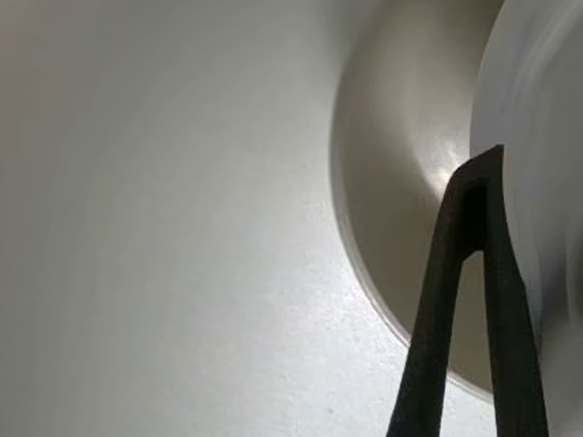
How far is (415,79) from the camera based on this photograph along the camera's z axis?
213mm

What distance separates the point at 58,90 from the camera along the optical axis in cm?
22.4

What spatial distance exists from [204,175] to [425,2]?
0.226ft

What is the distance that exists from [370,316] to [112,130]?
0.261 feet

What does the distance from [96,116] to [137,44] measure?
0.020 metres

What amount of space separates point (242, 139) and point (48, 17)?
0.052 metres

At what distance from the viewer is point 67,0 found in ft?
0.716

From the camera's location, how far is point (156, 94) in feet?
0.732

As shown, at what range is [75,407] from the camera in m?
0.246

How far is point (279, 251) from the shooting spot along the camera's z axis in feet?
0.764

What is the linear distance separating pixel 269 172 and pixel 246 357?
1.98 inches

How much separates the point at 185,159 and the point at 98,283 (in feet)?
0.128

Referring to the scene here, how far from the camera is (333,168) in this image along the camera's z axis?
0.723 ft

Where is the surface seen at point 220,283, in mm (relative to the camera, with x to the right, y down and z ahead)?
(-17, 17, 236)

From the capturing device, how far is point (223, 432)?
0.811 ft

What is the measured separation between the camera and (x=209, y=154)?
227mm

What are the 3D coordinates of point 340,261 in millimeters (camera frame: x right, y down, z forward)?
(13, 11, 232)

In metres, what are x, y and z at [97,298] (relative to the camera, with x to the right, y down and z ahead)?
(-0.047, 0.020, 0.238)
